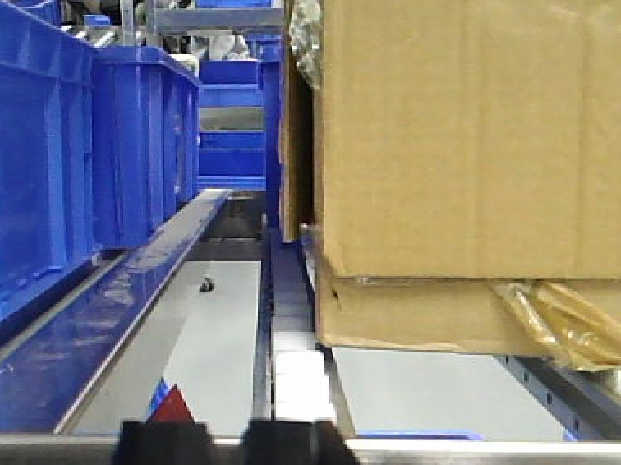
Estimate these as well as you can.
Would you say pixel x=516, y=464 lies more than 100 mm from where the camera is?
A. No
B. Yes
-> B
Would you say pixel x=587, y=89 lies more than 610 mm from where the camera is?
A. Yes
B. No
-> B
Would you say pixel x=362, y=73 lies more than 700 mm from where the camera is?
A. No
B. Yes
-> A
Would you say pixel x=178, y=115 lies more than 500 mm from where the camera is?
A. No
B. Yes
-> B
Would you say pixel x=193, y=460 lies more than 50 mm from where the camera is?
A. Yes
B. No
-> A
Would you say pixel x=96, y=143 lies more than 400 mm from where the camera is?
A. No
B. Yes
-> B
